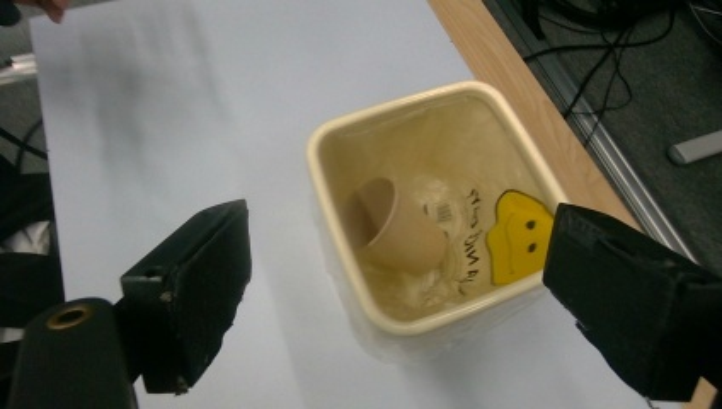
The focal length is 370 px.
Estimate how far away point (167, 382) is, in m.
0.067
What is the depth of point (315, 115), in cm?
43.7
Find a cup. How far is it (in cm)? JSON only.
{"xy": [394, 234], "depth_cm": 29.9}
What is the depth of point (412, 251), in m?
0.322
